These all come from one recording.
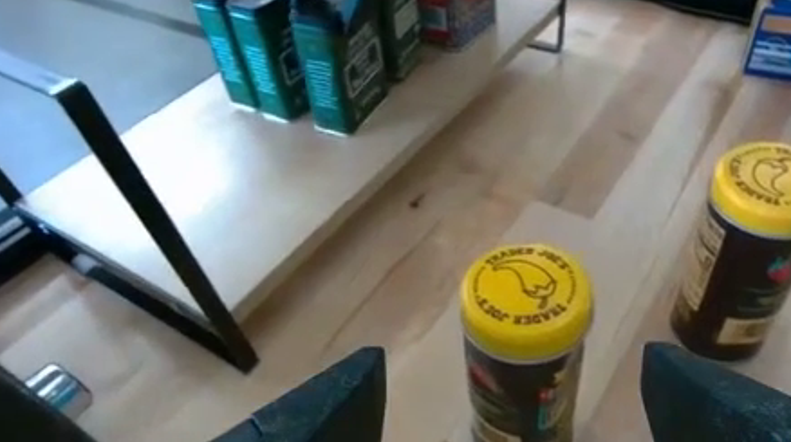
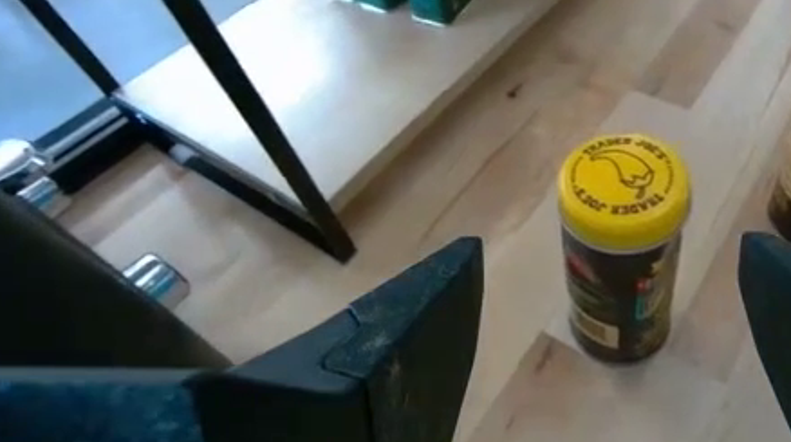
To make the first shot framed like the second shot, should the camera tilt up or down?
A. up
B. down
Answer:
B.
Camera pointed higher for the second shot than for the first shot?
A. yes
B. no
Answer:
B.
